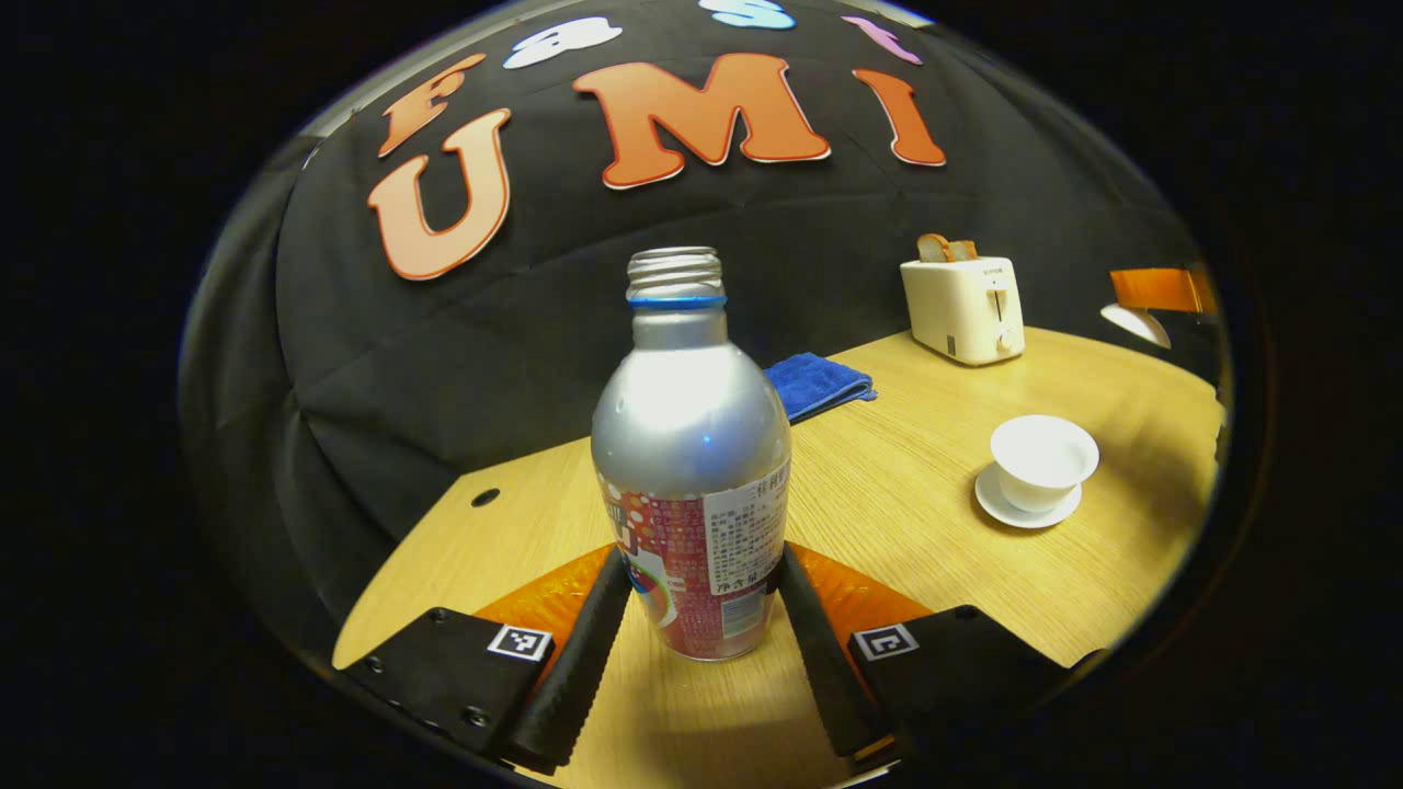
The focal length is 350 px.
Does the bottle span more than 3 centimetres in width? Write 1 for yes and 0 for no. 1
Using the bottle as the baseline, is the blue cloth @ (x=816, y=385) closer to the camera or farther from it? Farther.
